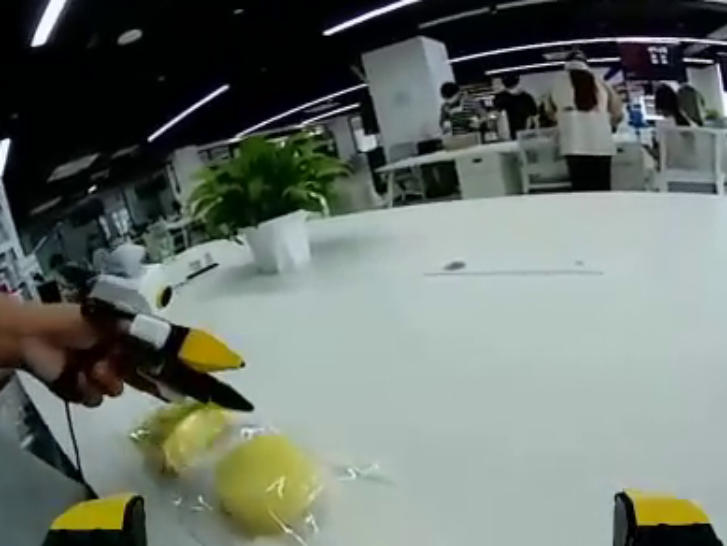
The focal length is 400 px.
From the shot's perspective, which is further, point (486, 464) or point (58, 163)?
point (58, 163)

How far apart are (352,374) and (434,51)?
6.019 m

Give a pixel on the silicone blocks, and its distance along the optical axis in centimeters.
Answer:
[247,474], 25.7 centimeters

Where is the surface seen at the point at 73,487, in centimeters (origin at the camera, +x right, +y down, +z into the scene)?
(-33.2, 22.3, 30.3)

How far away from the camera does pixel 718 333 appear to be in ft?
0.955

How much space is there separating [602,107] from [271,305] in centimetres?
253.4

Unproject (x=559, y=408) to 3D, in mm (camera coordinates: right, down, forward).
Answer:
(165, 110, 286)

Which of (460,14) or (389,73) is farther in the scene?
(389,73)

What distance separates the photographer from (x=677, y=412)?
230 mm

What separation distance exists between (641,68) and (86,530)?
3.523 meters

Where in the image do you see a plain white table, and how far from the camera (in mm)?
(619, 373), 301 mm

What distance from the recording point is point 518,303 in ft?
1.576

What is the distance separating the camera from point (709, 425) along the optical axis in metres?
0.202

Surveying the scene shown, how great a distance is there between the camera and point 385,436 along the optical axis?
1.041 feet

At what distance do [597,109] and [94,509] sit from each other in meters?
2.855

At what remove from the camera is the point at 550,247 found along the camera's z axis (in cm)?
64.1

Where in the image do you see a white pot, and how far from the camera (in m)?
[279, 242], 0.901 m

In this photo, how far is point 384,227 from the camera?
3.572 feet

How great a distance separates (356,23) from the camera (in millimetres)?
3827

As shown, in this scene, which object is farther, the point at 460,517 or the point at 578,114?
the point at 578,114

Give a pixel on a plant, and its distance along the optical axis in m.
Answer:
(262,174), 0.837 m
